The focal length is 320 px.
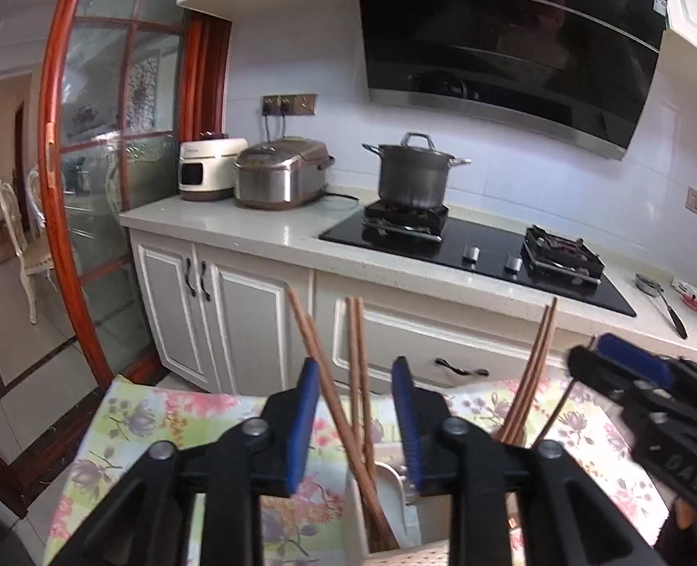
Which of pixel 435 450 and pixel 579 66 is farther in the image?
pixel 579 66

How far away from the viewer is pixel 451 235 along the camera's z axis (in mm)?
837

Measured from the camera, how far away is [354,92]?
1033mm

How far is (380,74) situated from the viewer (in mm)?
856

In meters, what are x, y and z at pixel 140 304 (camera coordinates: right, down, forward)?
(-0.978, 0.093, 1.251)

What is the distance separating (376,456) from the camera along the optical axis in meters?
0.200

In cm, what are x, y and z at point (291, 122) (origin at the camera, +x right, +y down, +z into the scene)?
(-23.4, -65.7, 116.5)

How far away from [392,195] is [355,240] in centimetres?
17.7

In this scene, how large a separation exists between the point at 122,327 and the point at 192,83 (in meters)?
1.148

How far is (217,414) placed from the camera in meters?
0.370

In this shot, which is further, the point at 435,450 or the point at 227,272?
the point at 227,272

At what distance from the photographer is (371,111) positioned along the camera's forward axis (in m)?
1.045

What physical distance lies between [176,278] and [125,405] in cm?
64.4

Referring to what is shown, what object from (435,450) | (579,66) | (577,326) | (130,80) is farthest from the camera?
(130,80)

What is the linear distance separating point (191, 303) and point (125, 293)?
537 millimetres

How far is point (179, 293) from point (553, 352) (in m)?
1.074

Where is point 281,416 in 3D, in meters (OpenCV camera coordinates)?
(-0.019, 0.038, 0.084)

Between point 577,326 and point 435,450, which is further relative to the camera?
point 577,326

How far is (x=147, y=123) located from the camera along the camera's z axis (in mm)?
1025

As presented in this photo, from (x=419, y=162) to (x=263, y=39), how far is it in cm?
99.2

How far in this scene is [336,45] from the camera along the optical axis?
3.179ft

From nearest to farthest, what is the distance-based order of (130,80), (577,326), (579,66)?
(577,326), (579,66), (130,80)

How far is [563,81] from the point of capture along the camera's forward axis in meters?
0.622
